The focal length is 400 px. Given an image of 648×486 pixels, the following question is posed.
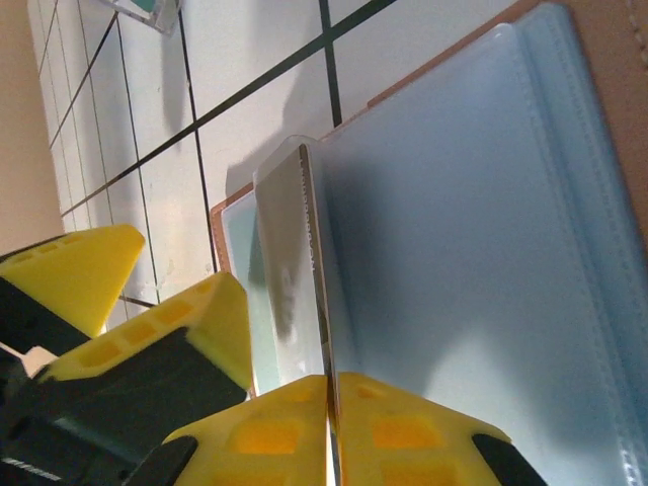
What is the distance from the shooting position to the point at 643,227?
0.210 ft

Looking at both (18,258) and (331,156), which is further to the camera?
(18,258)

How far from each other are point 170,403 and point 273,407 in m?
0.055

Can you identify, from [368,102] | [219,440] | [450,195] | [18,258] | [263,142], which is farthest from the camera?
[18,258]

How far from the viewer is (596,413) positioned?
0.230 ft

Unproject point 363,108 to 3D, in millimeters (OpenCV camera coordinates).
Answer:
(11, -38, 110)

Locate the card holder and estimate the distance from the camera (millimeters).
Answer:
(466, 223), 84 millimeters

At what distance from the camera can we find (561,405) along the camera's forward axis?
0.245 feet

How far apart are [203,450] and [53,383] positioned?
2.69 inches

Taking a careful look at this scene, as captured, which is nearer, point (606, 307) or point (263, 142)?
point (606, 307)

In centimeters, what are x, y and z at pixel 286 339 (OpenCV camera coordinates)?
(-1.3, 3.1, 13.5)

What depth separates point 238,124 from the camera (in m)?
0.163

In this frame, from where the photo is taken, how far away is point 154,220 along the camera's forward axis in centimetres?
26.1

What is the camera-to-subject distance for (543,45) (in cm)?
7.3

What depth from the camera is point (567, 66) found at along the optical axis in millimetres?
71

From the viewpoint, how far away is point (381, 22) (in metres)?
0.102

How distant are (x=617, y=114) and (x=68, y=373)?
135 millimetres

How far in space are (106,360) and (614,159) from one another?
126mm
